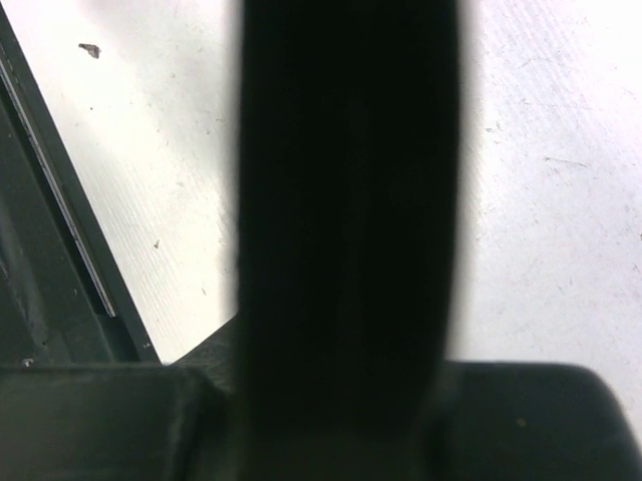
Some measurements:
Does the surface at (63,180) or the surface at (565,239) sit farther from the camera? surface at (63,180)
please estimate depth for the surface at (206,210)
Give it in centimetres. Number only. 30.4
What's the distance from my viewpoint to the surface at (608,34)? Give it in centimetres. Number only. 25.5
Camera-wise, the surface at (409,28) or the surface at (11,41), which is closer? surface at (409,28)
